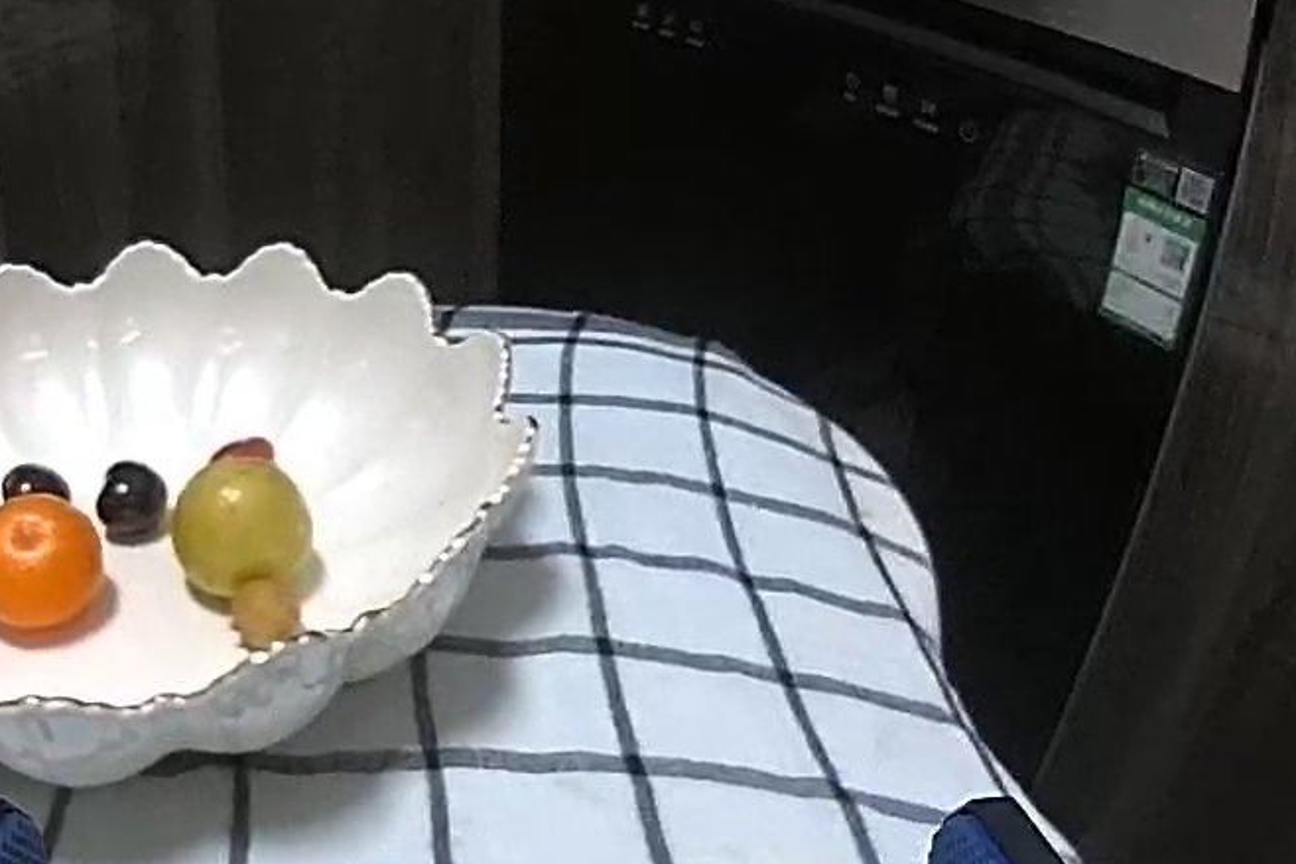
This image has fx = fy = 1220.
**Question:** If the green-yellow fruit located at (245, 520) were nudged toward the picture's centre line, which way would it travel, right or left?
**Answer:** right

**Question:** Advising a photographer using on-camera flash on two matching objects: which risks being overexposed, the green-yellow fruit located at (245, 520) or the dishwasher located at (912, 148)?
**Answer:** the green-yellow fruit

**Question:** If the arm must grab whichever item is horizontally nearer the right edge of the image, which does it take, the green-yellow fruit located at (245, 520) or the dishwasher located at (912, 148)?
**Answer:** the dishwasher

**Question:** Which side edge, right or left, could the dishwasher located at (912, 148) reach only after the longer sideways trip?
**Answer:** left

